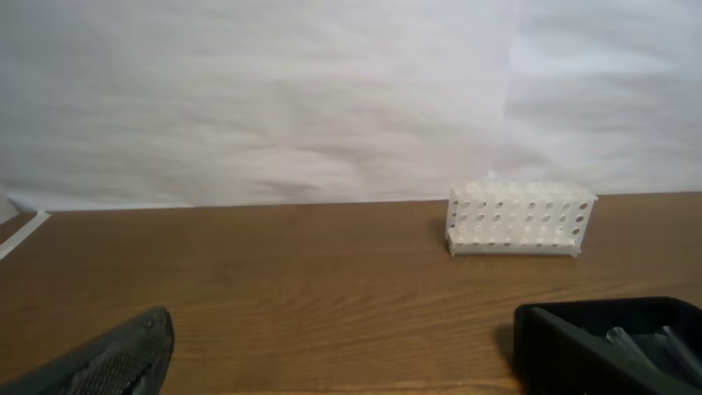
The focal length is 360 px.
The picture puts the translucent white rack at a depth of 48.0 centimeters.
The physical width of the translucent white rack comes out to 9.7 centimeters.
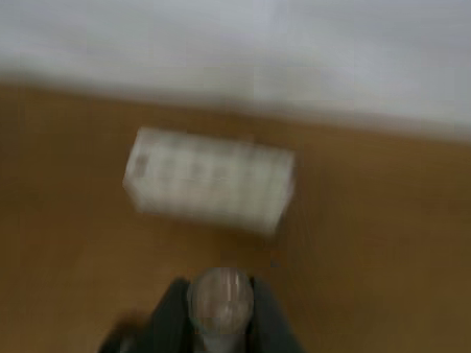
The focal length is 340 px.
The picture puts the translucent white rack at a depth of 37.1 centimeters.
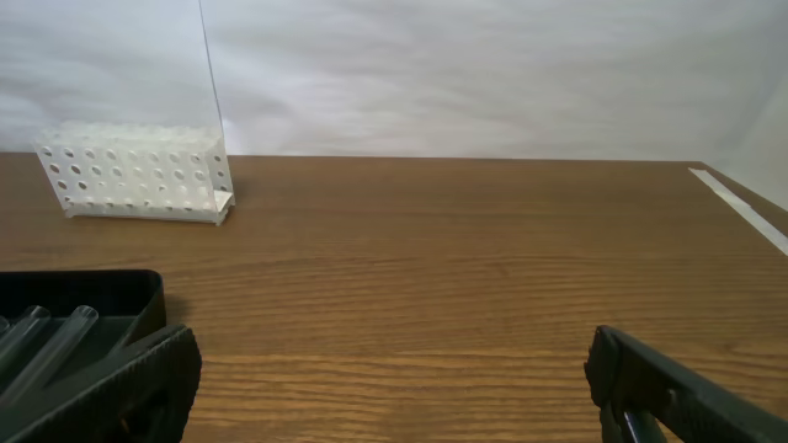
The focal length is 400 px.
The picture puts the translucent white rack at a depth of 43.0 centimeters.
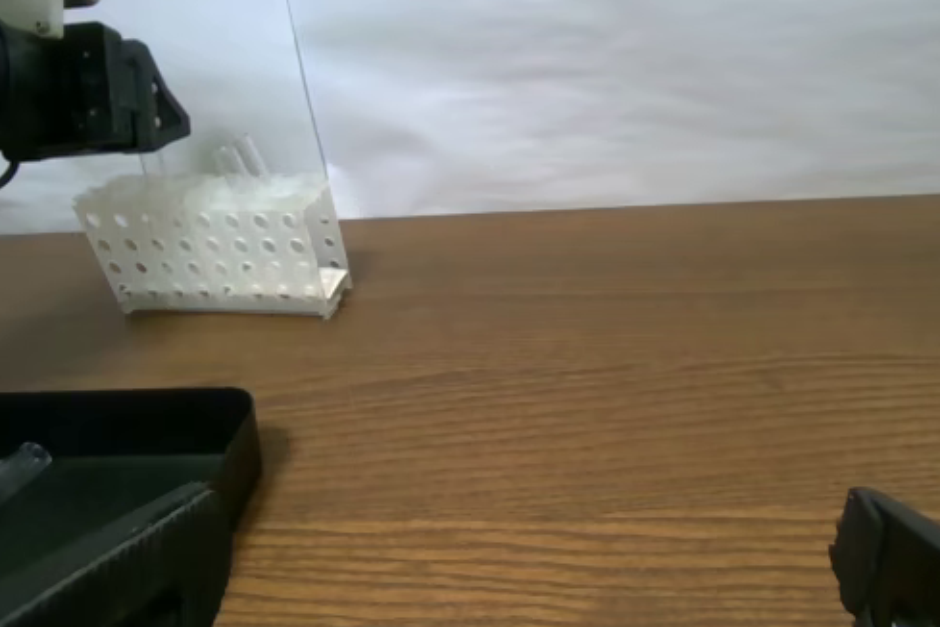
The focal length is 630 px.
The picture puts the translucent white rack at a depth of 45.0 centimeters.
